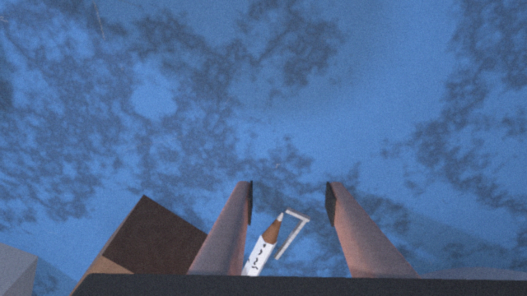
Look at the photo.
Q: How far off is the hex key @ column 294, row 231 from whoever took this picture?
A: The hex key @ column 294, row 231 lies at roughly 6.9 inches from the camera.
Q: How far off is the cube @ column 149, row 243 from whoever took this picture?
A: The cube @ column 149, row 243 lies at roughly 6.1 inches from the camera.
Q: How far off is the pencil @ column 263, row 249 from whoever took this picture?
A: The pencil @ column 263, row 249 lies at roughly 6.8 inches from the camera.
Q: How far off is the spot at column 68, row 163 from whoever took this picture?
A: The spot at column 68, row 163 lies at roughly 6.6 inches from the camera.
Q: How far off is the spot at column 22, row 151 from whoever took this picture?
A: The spot at column 22, row 151 lies at roughly 6.5 inches from the camera.
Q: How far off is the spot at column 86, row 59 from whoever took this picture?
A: The spot at column 86, row 59 lies at roughly 5.5 inches from the camera.
